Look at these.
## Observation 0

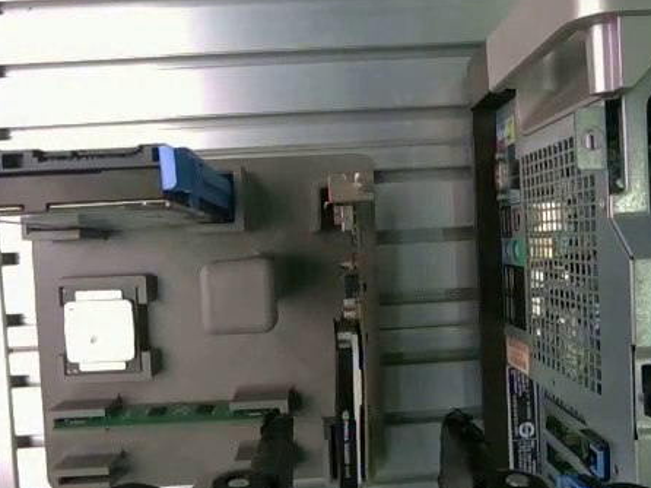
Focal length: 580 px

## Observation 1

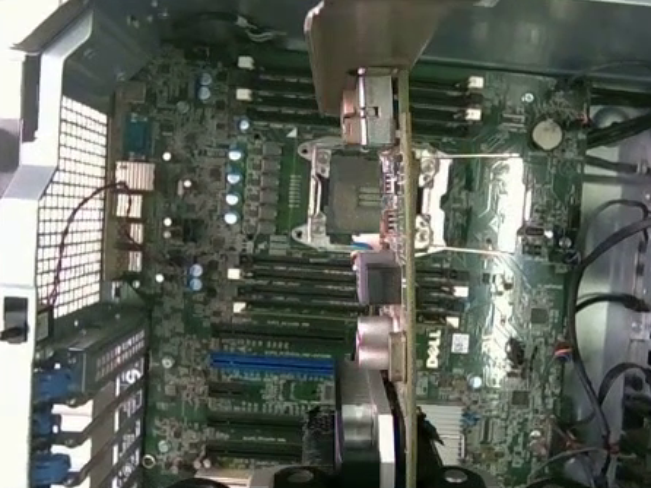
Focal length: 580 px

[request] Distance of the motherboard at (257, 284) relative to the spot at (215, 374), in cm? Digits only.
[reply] 7.0
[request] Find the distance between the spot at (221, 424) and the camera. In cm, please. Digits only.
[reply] 39.1
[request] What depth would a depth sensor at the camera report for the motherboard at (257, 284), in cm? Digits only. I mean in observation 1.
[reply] 38.7
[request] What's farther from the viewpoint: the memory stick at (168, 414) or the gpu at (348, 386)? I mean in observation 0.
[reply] memory stick
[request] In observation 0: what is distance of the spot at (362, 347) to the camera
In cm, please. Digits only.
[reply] 29.5
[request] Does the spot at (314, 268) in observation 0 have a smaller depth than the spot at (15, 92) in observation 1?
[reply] no
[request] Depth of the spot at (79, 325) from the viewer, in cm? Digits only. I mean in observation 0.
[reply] 35.5
